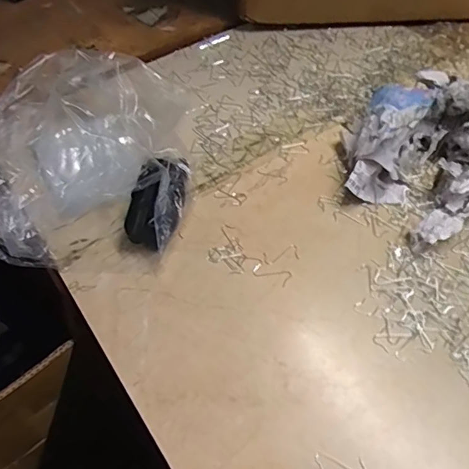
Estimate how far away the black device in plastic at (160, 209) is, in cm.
48.9
